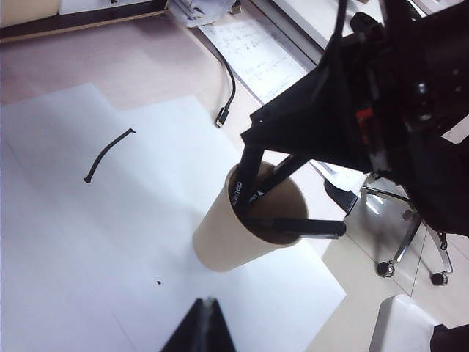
Query: Left or right of the claw is the white sheet located at (x=89, y=249)? Reply in plain English.
Result: The answer is left.
Query: fingertips to the paper cup under 8 centimeters?
Result: no
Query: In the approach direction, what's the distance between the fingertips and the white sheet located at (x=89, y=249)? Measure in centimetres. Reply in plain English.
Result: Approx. 13.8 centimeters.
